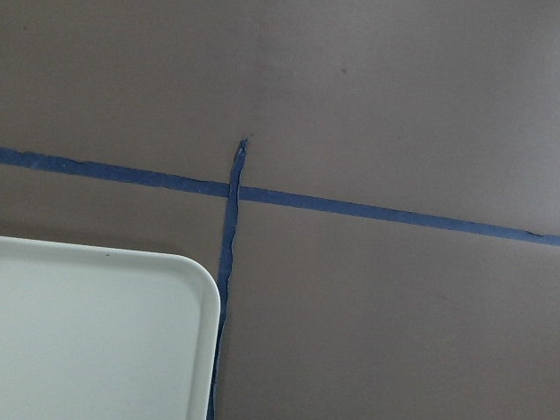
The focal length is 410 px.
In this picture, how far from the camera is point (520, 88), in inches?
15.8 inches

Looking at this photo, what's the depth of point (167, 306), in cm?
27.2 centimetres

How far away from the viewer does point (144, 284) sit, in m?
0.268 metres

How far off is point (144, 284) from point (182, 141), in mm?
99 millimetres

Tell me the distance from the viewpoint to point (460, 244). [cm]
36.3 centimetres

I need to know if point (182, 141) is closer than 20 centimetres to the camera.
no

